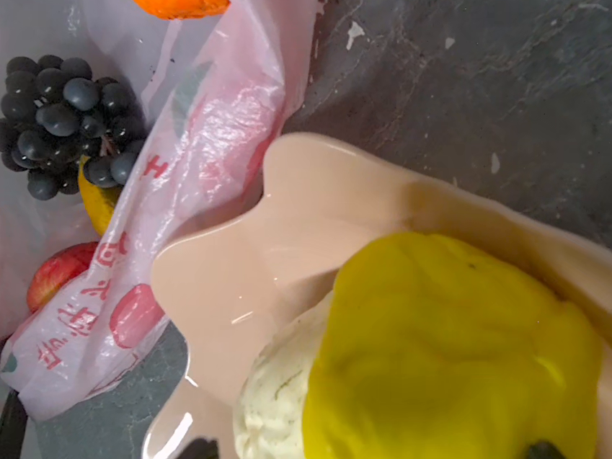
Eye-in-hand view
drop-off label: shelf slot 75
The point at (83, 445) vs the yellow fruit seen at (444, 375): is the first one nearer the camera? No.
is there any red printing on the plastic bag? yes, red characters
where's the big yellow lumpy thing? in the pale peach dish
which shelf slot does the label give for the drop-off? The label says shelf slot 75.
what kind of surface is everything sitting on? A dark grey, stone-look surface with lighter veins and specks.
